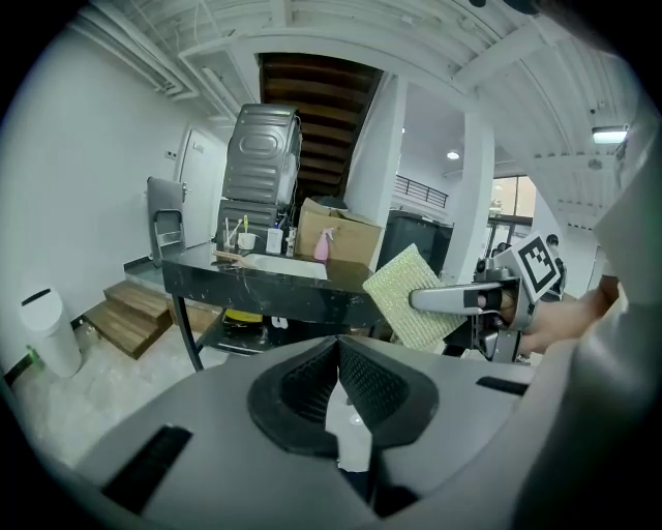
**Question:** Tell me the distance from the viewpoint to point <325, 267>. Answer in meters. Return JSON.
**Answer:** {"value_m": 0.84}

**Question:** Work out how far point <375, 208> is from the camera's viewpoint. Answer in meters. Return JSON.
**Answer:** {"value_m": 1.28}

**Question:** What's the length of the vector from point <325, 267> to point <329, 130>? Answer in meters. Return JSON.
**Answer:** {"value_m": 2.01}

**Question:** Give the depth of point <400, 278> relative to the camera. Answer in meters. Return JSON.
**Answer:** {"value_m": 0.20}

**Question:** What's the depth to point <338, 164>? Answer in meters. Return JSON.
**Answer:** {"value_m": 2.28}

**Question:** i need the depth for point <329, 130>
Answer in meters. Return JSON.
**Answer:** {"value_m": 1.74}

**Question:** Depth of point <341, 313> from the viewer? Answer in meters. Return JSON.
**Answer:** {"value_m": 0.59}

